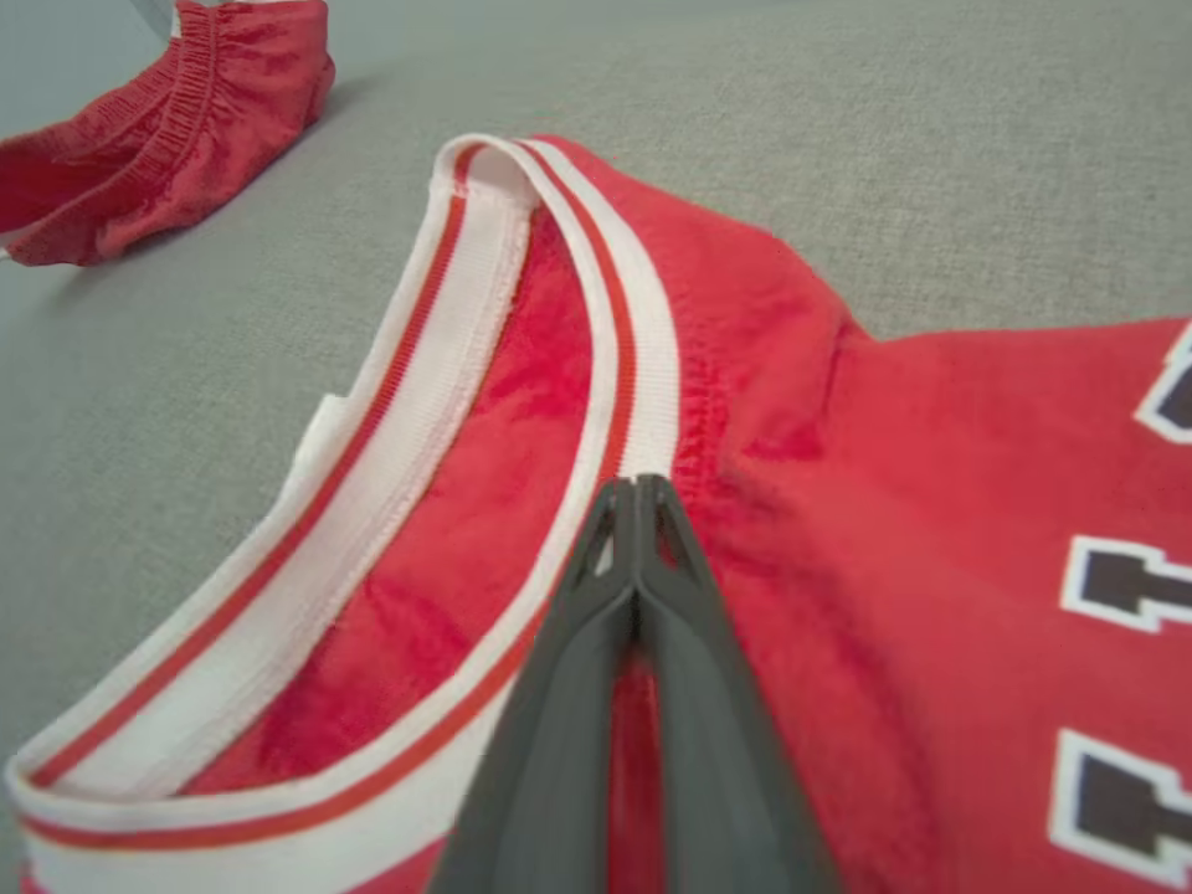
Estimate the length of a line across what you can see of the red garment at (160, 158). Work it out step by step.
True size ≈ 7.2 cm
Edge pixels: (109, 92), (204, 216)
Apparent size = sqrt((204 - 109)^2 + (216 - 92)^2) = 156 px
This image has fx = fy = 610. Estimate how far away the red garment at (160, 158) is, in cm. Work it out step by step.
Depth = focal length * true size / apparent size = 610 * 7.2 / 156 = 28.2 cm
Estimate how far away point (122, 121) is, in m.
0.29
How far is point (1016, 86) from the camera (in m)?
0.18
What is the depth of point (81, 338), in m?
0.28
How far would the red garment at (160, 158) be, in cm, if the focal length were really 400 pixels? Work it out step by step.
Depth = focal length * true size / apparent size = 400 * 7.2 / 156 = 18.5 cm
